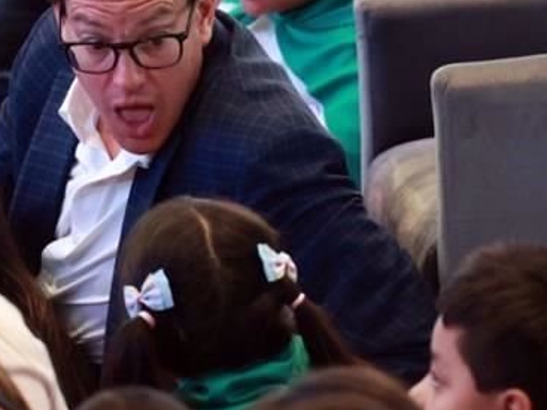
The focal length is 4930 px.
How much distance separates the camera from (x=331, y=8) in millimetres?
6887

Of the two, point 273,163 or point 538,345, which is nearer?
point 538,345

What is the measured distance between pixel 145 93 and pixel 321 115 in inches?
58.2

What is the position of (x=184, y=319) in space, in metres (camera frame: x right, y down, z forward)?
(-0.09, 0.11, 4.87)

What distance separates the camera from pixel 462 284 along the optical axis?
14.4ft

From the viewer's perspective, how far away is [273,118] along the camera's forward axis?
558 cm

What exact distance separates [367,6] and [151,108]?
115cm

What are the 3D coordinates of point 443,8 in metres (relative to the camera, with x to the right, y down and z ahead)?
(0.24, -0.27, 6.88)

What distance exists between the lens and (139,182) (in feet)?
18.7

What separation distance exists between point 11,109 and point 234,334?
1.39 meters

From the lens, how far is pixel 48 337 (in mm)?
5604

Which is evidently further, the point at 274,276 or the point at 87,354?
the point at 87,354

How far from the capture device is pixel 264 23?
6909mm

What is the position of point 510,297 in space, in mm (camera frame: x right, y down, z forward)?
(206, 80, 4302)

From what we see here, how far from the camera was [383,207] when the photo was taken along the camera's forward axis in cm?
675

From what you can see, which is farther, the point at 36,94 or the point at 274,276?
the point at 36,94

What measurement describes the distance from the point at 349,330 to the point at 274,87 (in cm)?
30

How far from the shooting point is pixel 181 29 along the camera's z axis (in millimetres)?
5539

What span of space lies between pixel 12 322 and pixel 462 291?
1.41 feet

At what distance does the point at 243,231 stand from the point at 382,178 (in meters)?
1.90

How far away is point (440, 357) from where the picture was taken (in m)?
4.40
